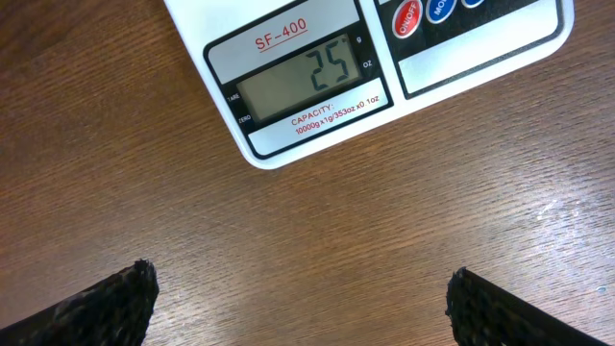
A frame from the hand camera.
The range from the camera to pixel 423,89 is 13.7 cm.
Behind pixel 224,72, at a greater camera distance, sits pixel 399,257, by 3.8 cm.
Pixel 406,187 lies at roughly 16.4 cm from the camera.
